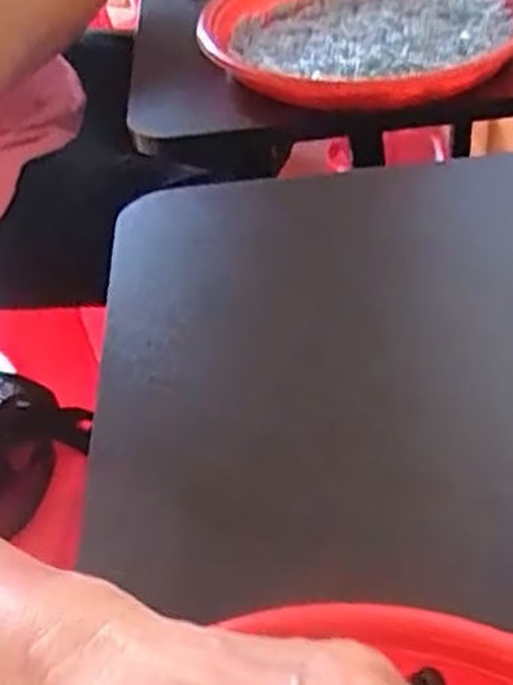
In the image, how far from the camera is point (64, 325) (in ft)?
3.67

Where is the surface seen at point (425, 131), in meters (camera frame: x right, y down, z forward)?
(0.115, -0.143, 0.601)

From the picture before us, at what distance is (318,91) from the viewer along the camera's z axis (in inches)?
22.59

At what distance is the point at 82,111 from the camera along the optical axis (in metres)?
1.05

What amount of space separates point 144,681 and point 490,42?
54.0cm

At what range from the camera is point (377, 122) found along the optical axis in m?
0.60

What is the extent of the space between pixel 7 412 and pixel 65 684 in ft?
2.06

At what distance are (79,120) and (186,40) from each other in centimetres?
33.4

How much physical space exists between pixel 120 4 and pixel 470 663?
2.37 metres

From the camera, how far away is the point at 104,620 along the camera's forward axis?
0.770ft

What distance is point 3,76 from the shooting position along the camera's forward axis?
62.3 cm

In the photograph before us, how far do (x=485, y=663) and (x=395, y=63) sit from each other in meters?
0.43

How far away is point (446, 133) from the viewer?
602 millimetres

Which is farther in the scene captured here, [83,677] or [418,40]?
[418,40]

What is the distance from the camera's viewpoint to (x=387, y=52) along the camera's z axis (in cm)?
60.6

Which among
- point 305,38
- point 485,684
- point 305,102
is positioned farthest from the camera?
point 305,38

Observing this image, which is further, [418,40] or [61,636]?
[418,40]

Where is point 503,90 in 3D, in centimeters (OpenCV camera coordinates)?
(16.8, -17.2, 59.7)

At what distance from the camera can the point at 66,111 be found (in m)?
1.00

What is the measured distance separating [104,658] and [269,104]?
47.9 centimetres

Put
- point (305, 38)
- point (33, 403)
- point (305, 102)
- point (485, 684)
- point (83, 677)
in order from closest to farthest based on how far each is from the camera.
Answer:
point (83, 677) → point (485, 684) → point (305, 102) → point (305, 38) → point (33, 403)

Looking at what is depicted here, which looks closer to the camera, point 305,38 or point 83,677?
point 83,677

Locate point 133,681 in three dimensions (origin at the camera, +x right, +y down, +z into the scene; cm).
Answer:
(-2.8, 7.9, 21.6)
